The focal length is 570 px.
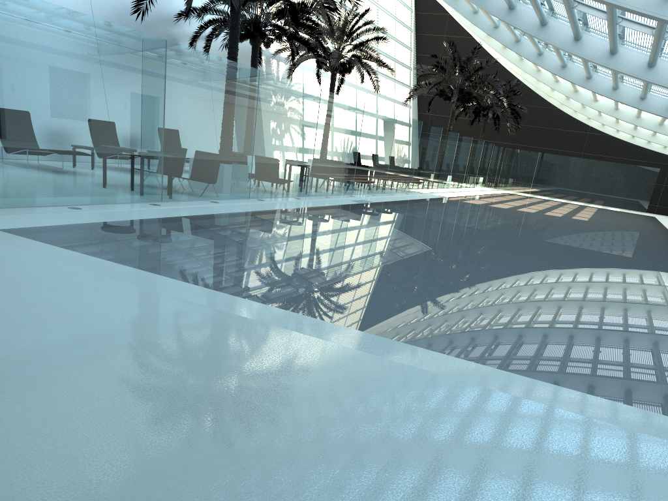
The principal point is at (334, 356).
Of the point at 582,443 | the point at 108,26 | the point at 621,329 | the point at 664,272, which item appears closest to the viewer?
the point at 582,443

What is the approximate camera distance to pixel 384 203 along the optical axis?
16.9 metres

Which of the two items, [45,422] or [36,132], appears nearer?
[45,422]

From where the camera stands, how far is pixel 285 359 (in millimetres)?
3945

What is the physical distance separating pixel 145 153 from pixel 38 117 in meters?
2.08

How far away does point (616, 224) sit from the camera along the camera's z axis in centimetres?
2232

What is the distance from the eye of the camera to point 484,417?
3492mm

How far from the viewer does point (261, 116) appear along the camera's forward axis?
40.7 ft

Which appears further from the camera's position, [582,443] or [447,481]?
[582,443]

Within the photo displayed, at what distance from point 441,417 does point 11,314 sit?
10.0 ft

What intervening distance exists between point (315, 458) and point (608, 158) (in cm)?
3998

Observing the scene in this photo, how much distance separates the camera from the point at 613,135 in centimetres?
3530

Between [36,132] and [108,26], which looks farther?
[108,26]

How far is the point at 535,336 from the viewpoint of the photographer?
5.54 meters

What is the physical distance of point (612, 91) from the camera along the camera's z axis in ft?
63.9

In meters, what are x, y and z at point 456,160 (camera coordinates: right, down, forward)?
(5.95, -9.49, 27.51)

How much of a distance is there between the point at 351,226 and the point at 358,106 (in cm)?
711

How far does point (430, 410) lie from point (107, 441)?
1.84 m

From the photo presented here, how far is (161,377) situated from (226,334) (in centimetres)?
93

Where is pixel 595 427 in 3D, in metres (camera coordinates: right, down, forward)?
(1.64, 0.45, 3.57)

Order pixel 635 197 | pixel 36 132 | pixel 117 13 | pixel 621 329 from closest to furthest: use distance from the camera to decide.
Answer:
pixel 621 329 < pixel 36 132 < pixel 117 13 < pixel 635 197

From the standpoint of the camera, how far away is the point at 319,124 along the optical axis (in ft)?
48.4

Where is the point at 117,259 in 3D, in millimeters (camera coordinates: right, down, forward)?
(-2327, -1034, 6103)
